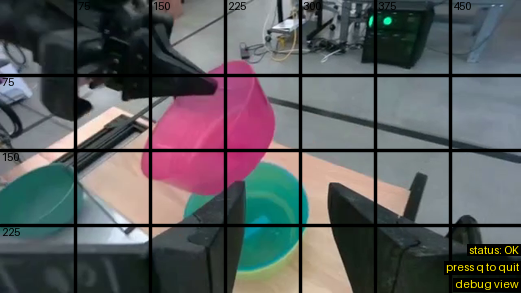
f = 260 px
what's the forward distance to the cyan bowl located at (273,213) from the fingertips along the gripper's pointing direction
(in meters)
0.149
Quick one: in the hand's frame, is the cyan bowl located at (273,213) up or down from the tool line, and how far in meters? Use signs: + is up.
-0.113
